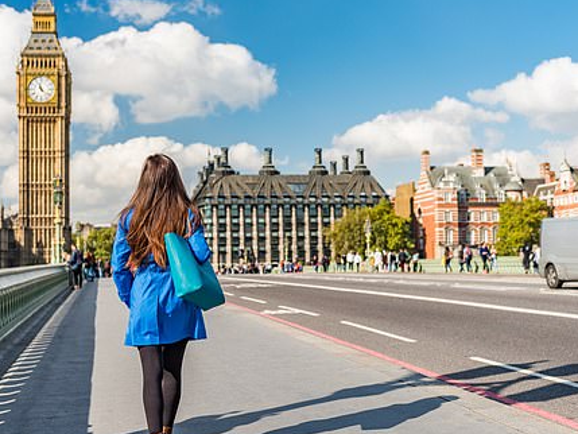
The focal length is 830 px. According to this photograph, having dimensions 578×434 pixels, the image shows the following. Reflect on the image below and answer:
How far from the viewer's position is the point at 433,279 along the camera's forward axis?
131ft

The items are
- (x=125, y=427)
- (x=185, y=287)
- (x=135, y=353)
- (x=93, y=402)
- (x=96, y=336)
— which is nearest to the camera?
(x=185, y=287)

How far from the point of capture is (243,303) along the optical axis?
23545 mm

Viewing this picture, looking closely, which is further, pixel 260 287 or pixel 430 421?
pixel 260 287

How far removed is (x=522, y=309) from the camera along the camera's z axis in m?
17.3

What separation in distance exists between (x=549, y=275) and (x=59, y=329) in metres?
15.6

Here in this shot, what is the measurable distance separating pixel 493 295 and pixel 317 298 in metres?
5.18

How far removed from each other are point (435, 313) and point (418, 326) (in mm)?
2733

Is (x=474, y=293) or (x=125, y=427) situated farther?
(x=474, y=293)

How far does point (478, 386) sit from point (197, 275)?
4.21 metres

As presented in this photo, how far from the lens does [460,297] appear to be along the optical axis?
22696 mm

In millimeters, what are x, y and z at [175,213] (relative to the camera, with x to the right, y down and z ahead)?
(-722, -21, 5306)

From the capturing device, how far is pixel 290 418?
674cm

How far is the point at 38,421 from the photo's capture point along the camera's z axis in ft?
22.2

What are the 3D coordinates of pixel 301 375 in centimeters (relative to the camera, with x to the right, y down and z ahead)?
(13, 173, 913)

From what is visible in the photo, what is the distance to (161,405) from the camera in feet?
17.2

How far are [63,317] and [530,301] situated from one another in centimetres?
1097

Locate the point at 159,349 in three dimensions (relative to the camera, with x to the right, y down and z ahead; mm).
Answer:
(-824, 845, 5299)

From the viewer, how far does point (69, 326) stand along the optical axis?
54.6 ft

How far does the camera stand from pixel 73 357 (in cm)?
1119

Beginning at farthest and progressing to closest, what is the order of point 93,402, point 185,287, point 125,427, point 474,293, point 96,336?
point 474,293 > point 96,336 > point 93,402 > point 125,427 > point 185,287

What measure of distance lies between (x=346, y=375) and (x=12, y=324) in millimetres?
8458

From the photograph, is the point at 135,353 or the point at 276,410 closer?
the point at 276,410
